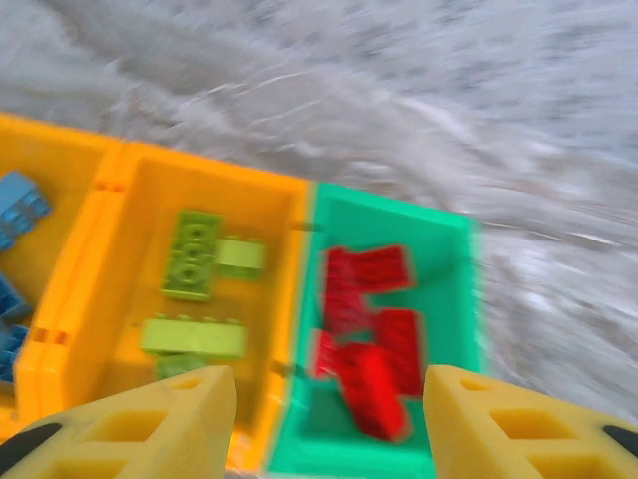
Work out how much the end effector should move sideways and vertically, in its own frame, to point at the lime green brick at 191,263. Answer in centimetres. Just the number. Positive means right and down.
(-9.8, 6.4)

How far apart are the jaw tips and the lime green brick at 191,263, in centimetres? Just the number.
21.1

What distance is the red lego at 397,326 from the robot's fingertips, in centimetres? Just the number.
21.3

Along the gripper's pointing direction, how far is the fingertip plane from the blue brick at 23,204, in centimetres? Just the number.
17.6

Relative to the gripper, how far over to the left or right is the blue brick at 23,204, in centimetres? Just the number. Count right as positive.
-20.7

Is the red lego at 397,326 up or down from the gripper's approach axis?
down

